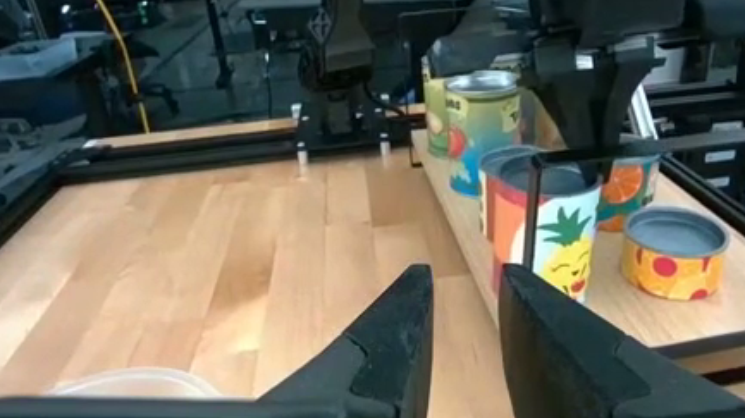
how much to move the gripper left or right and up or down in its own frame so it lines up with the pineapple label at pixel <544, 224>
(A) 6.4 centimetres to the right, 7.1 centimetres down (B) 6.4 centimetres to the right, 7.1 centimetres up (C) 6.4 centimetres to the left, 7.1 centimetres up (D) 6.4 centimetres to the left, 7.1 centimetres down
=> (A) 6.4 centimetres to the right, 7.1 centimetres down
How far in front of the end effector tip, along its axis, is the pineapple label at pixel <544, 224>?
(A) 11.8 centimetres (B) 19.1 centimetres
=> (B) 19.1 centimetres
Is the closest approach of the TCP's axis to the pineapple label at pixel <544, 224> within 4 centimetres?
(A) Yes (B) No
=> (B) No
